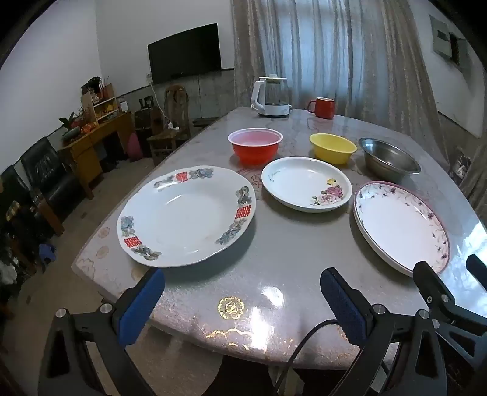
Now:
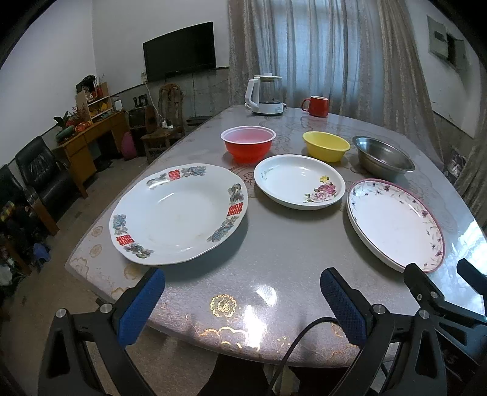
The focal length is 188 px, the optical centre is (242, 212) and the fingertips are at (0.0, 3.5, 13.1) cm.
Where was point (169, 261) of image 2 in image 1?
[176, 263]
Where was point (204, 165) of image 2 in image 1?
[211, 167]
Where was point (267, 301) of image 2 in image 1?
[274, 303]
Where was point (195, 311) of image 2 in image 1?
[203, 313]
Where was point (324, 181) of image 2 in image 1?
[331, 183]
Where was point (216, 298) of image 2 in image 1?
[224, 300]
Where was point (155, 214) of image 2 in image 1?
[162, 216]
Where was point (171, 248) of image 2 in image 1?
[179, 250]
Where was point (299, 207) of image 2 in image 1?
[307, 209]
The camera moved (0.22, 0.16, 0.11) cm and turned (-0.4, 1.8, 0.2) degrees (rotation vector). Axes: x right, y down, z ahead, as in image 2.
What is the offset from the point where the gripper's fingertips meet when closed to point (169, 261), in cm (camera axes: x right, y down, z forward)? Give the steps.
Match in image 1: (176, 263)
Lens distortion: small
Corrected for the turn = (176, 263) rotated by (0.4, -1.8, -0.2) degrees = (170, 262)
Parallax in x = 170 - 169 = 1 px, too small to triangulate
Estimated depth ≈ 17.1 cm
Right of the camera ≈ -7.3 cm
Down from the camera ≈ 4.8 cm
From the fingertips = (right, down, depth) - fingertips = (-7.3, 4.8, 17.1) - (0.0, 3.5, 13.1) = (-7.3, 1.3, 4.0) cm
Between the fingers? no
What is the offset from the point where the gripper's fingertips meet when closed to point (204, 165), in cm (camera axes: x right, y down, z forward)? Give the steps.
Match in image 1: (211, 167)
Lens distortion: small
Corrected for the turn = (211, 167) rotated by (0.4, -1.8, -0.2) degrees = (205, 165)
Parallax in x = 205 - 204 = 1 px, too small to triangulate
Estimated depth ≈ 30.6 cm
Right of the camera ≈ -6.4 cm
Down from the camera ≈ -7.9 cm
From the fingertips = (right, down, depth) - fingertips = (-6.4, -7.9, 30.6) - (0.0, 3.5, 13.1) = (-6.4, -11.4, 17.5) cm
Between the fingers? no
